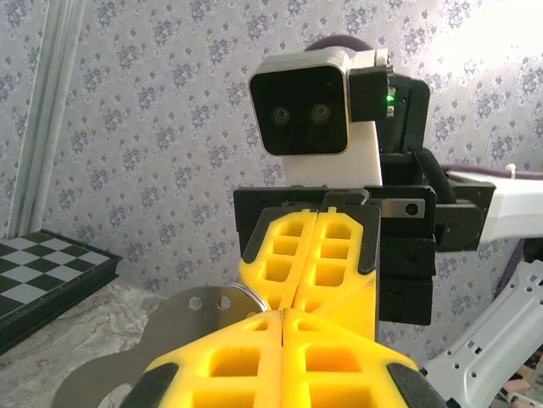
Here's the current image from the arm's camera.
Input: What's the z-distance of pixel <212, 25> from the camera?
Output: Looks like 25.2 inches.
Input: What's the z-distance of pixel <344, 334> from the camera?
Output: Looks like 2.9 inches.
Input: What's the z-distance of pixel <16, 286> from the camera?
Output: Looks like 19.0 inches.
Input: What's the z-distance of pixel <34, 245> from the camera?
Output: Looks like 23.8 inches.
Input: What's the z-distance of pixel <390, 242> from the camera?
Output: Looks like 6.4 inches.
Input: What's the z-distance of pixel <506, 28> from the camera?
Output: Looks like 23.8 inches.
